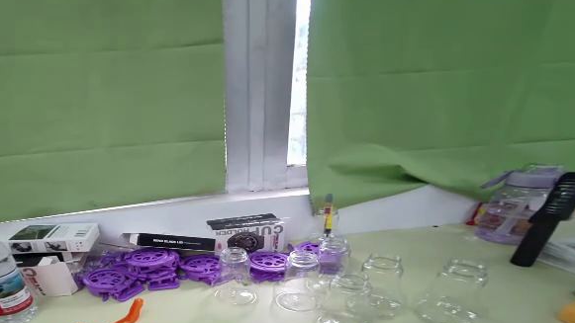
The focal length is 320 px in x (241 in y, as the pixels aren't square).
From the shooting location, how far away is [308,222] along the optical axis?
0.729m

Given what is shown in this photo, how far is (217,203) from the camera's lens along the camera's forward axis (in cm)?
65.6

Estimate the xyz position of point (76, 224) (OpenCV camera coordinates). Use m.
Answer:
(-0.399, 0.143, 0.521)

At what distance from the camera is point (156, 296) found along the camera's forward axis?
17.92 inches

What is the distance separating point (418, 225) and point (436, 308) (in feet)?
1.429

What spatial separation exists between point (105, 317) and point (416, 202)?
76.2 centimetres

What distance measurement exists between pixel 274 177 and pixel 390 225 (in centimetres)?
32.6

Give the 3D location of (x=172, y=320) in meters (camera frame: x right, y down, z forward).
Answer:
(-0.158, 0.307, 0.392)

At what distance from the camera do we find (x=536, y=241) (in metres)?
0.661

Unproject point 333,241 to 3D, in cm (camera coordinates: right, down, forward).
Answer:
(10.1, 22.1, 70.1)

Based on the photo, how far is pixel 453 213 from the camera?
90.4 cm

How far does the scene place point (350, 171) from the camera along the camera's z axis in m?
0.781

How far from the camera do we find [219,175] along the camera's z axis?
0.678 m

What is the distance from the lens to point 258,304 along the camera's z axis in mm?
457

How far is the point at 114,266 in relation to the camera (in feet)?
1.707

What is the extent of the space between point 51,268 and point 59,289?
6.2cm

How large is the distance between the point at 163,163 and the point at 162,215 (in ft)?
0.457

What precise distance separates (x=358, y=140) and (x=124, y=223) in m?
0.539
